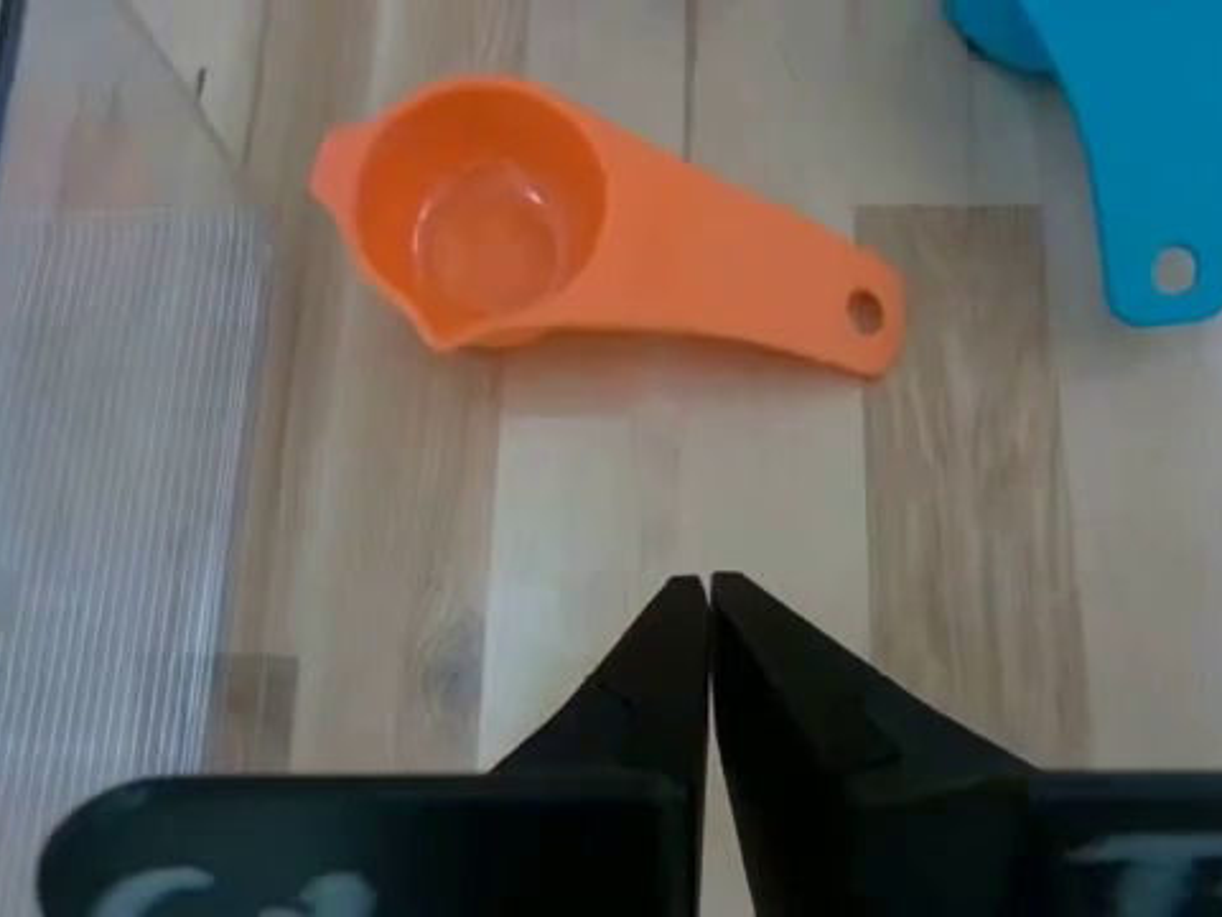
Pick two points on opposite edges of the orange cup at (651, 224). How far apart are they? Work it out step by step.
Physical size ≈ 11.4 cm
Edges: (325, 205), (836, 236)
Apparent size = √((836 − 325)² + (236 − 205)²) = 512 px
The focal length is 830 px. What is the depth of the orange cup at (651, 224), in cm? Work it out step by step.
Depth = focal length × physical size ÷ apparent size = 830 × 11.4 ÷ 512 = 18.5 cm
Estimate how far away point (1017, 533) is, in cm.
18.4
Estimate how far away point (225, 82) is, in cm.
22.9
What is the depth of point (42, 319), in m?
0.21
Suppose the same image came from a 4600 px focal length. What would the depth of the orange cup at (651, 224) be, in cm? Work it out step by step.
Depth = focal length × physical size ÷ apparent size = 4600 × 11.4 ÷ 512 = 102.4 cm
